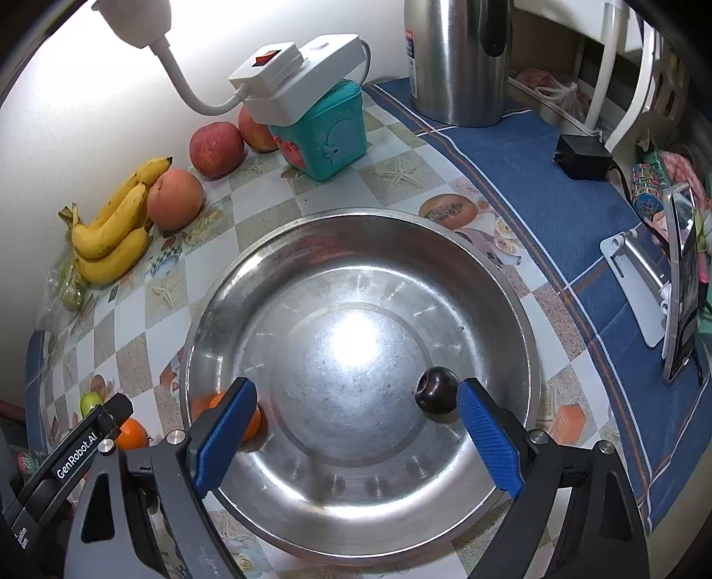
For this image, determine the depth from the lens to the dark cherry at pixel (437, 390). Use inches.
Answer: 5.7
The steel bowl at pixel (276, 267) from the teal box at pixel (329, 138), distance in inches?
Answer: 5.0
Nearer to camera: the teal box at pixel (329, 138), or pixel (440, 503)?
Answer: pixel (440, 503)
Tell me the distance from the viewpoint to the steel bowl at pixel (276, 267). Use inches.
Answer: 7.9
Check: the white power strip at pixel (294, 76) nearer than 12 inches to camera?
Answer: yep
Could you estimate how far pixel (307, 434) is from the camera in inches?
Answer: 6.7
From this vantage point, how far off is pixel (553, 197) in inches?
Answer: 8.0
